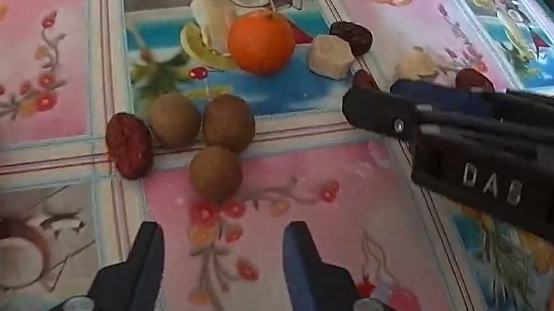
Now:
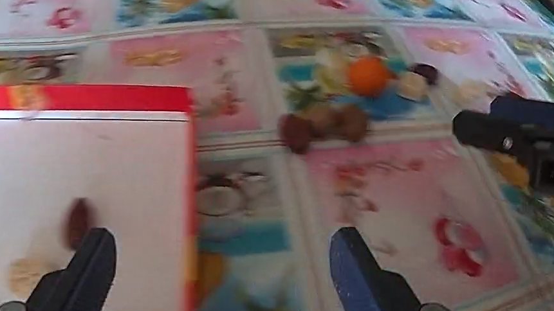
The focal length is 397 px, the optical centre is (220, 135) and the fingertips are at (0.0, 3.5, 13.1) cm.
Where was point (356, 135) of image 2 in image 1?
[235, 142]
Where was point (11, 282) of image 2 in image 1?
out of view
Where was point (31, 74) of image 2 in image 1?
out of view
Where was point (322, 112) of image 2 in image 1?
[175, 105]
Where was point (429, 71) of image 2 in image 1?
[356, 33]
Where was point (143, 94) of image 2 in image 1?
out of view
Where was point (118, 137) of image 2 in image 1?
out of view
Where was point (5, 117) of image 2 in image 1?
out of view
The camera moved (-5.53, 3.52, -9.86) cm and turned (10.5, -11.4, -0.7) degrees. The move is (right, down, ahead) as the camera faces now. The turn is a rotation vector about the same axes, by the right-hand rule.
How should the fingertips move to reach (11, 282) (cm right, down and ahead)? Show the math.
Match in image 1: out of view, so can't triangulate
Estimated depth ≈ 17.0 cm
Right of the camera ≈ -10.5 cm
Down from the camera ≈ 7.4 cm
From the fingertips = (right, down, depth) − fingertips = (-10.5, 7.4, 17.0) − (0.0, 3.5, 13.1) = (-10.5, 3.9, 3.9) cm
Between the fingers? no
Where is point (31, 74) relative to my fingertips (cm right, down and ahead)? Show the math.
Match in image 1: out of view, so can't triangulate
Estimated depth ≈ 32.0 cm
Right of the camera ≈ -16.8 cm
Down from the camera ≈ -5.4 cm
From the fingertips = (right, down, depth) − fingertips = (-16.8, -5.4, 32.0) − (0.0, 3.5, 13.1) = (-16.8, -8.9, 18.9) cm
Between the fingers? no
